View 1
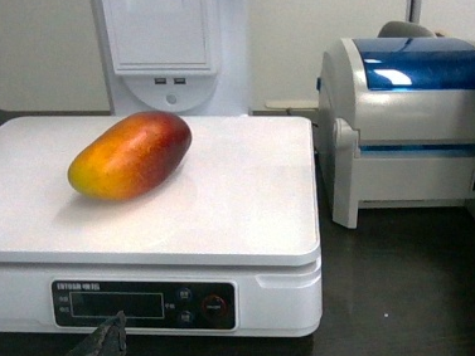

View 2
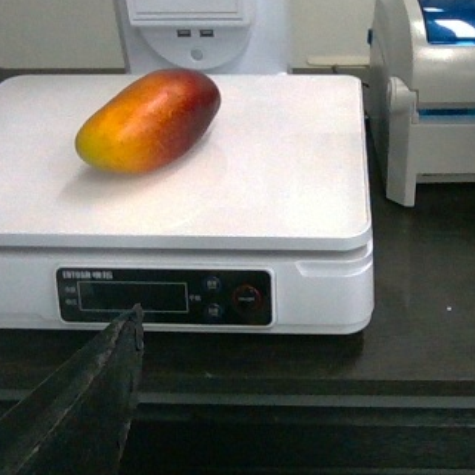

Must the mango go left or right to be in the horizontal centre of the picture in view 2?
right
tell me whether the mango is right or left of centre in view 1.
left
